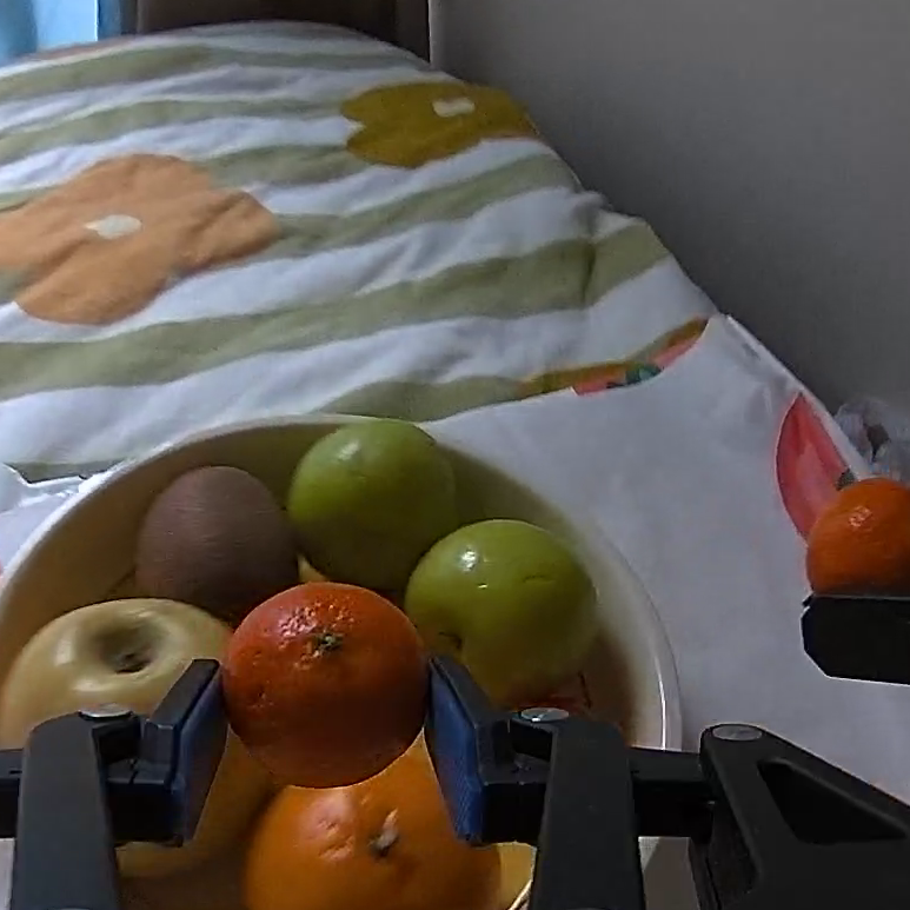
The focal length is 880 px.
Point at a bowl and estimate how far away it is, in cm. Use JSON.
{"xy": [649, 619], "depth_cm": 24.9}
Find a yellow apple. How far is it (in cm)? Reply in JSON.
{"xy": [107, 655], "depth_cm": 20.3}
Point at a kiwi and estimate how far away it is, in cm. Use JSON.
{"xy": [213, 537], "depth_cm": 25.9}
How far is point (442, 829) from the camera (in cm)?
18.4
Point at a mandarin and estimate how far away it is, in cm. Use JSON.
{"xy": [325, 684], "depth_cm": 13.0}
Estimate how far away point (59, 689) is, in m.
0.195
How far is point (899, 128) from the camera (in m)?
0.625
